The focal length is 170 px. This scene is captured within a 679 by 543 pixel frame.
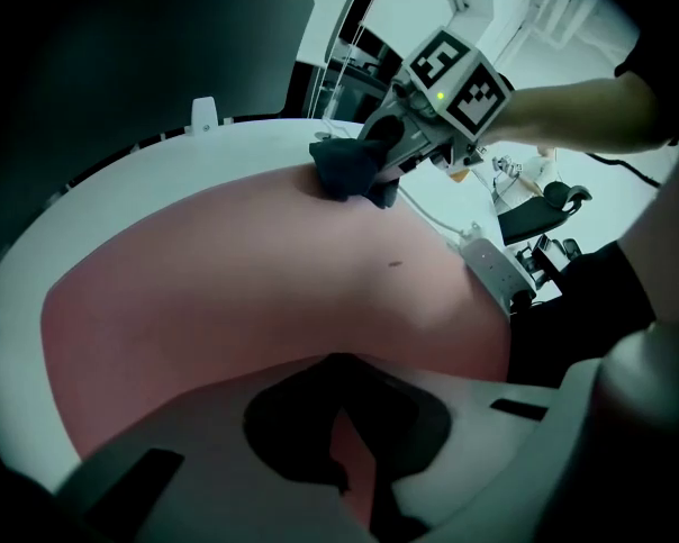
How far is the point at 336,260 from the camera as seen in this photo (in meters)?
0.141

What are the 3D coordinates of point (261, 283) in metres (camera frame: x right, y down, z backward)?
(-0.053, 0.008, -0.109)

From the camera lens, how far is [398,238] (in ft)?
0.616

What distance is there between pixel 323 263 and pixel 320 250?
0.013 metres

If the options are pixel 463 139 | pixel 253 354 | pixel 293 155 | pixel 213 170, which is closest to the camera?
pixel 253 354

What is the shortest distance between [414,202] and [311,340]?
0.268 meters

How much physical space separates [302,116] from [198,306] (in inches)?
31.22

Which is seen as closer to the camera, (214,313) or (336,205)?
(214,313)

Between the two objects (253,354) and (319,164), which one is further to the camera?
(319,164)

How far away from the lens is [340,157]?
0.491 feet

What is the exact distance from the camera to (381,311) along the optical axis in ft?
0.433

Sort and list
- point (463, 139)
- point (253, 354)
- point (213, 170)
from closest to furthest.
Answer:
point (253, 354)
point (463, 139)
point (213, 170)

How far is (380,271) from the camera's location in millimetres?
153

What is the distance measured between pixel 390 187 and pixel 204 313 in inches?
9.19

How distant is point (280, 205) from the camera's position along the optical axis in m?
0.151

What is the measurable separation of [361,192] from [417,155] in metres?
0.073

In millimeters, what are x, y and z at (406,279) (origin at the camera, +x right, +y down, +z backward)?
(65, 8, -160)

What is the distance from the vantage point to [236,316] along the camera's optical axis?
93 millimetres

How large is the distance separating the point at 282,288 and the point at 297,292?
0.035 ft

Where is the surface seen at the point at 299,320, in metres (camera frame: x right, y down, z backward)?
(-0.026, 0.032, -0.106)

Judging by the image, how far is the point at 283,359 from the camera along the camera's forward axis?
9.1 centimetres

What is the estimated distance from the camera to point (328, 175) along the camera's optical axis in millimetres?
158

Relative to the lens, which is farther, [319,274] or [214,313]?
[319,274]
